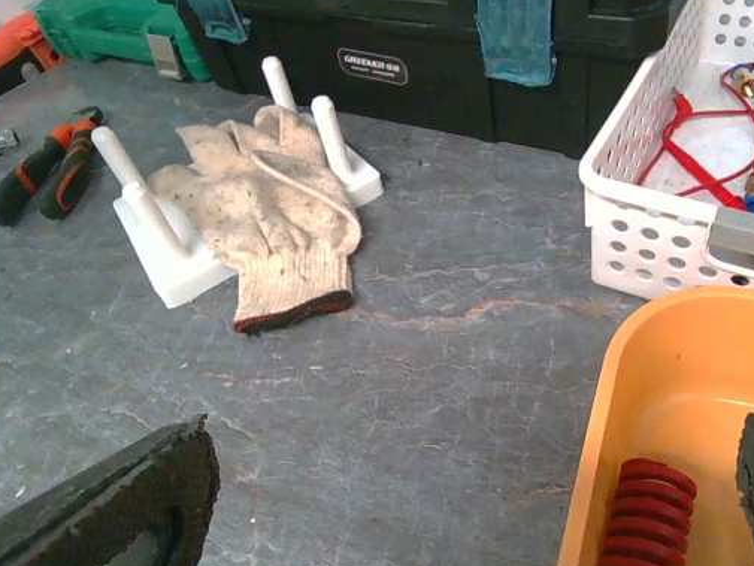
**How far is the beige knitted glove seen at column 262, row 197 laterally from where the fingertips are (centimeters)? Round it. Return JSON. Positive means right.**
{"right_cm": -13}

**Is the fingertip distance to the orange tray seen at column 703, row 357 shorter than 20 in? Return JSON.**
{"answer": true}

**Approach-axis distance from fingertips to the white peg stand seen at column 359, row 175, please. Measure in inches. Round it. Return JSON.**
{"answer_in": 12}

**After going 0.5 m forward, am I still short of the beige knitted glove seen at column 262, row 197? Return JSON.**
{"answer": false}

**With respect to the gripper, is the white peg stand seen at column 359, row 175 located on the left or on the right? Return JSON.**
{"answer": "left"}

